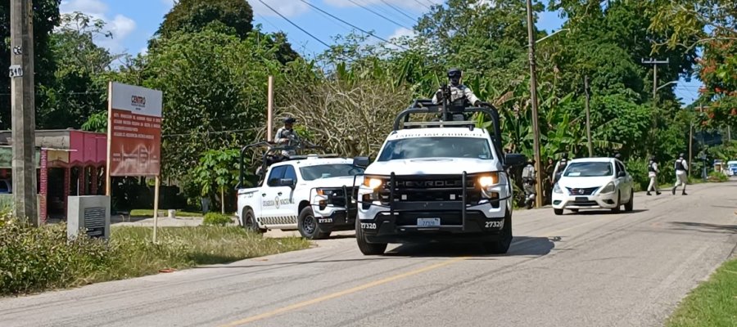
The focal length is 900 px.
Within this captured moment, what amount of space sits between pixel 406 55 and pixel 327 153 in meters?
13.1

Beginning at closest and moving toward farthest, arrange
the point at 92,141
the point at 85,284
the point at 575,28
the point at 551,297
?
the point at 551,297 < the point at 85,284 < the point at 575,28 < the point at 92,141

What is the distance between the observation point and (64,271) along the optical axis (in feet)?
39.0

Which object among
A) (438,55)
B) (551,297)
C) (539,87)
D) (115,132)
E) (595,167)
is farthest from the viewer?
(438,55)

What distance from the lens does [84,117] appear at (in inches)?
1919

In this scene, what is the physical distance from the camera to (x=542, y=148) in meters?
38.6

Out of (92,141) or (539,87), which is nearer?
(92,141)

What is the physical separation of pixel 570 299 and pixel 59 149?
28.7 metres

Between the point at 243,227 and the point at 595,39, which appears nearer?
the point at 243,227

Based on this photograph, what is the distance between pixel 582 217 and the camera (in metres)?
24.4

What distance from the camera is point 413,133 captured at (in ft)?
49.6

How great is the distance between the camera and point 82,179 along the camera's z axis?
37.9 metres

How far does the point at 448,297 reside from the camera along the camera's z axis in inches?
382

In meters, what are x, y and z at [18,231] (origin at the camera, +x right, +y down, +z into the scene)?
(-4.81, 0.94, 12.38)

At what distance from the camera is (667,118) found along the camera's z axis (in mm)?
75000

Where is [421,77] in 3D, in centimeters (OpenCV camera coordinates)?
(252, -413, 4297)

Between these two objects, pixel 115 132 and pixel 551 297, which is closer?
pixel 551 297

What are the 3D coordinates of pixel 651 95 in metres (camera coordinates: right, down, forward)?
(23.11, -5.59, 73.50)

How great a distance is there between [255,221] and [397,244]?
5.83 m

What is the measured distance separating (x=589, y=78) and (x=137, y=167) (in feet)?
159

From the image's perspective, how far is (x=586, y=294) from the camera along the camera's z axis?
33.0ft

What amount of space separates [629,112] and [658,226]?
117 feet

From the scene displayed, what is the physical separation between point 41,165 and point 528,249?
941 inches
